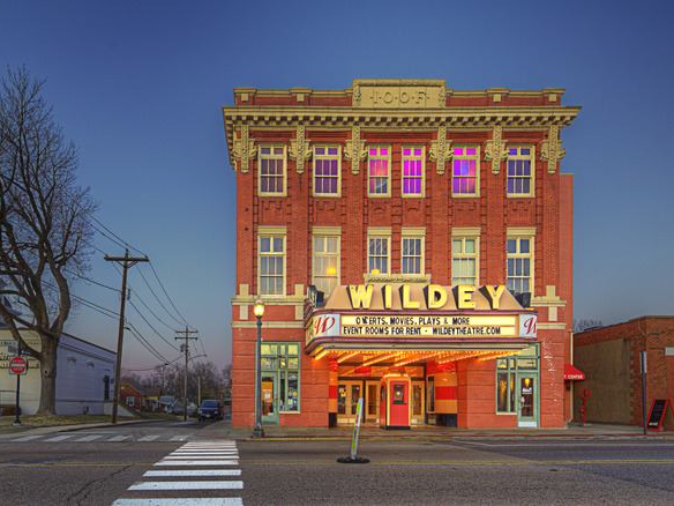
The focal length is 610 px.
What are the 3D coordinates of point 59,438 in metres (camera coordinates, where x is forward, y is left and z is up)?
(20.99, 9.51, -6.35)

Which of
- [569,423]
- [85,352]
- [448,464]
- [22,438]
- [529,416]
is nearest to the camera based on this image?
[448,464]

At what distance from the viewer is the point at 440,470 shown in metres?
12.1

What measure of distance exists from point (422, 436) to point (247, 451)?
8.02m

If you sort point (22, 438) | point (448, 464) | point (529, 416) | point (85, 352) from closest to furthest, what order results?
point (448, 464) < point (22, 438) < point (529, 416) < point (85, 352)

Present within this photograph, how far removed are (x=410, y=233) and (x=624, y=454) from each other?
46.8 ft

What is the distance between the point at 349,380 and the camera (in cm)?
2918

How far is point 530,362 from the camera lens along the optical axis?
27.5 meters

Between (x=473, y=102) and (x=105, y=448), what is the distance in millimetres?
21352

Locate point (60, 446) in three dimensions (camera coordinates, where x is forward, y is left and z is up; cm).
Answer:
(1704, 769, -537)

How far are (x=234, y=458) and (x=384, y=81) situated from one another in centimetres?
1927

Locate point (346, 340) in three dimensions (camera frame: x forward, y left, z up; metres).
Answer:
(21.71, -0.35, -3.08)

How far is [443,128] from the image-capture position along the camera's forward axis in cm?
2802

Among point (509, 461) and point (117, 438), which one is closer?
point (509, 461)

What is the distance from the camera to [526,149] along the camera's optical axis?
93.5ft

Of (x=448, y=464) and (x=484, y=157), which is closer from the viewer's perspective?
(x=448, y=464)

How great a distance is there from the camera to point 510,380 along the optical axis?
90.0 ft

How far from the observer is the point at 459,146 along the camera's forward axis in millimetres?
28355

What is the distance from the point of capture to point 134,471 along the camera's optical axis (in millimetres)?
11730

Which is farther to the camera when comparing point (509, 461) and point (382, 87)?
point (382, 87)

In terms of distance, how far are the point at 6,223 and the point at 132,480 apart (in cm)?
2352

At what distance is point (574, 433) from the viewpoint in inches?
948

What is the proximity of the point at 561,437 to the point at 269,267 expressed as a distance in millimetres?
13678
